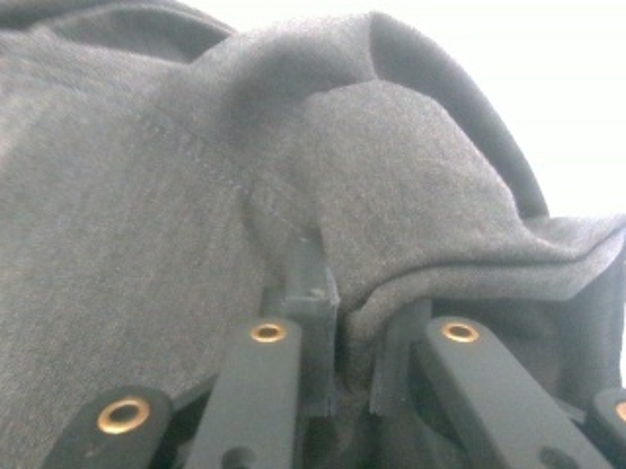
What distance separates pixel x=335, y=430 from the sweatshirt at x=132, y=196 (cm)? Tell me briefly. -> The distance is about 8.8 cm.
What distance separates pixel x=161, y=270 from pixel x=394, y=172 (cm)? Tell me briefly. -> The distance is about 7.0 cm.
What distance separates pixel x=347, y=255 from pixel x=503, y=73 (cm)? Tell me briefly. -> The distance is about 19.8 cm.
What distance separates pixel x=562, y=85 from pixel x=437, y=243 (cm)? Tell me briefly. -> The distance is about 19.5 cm.
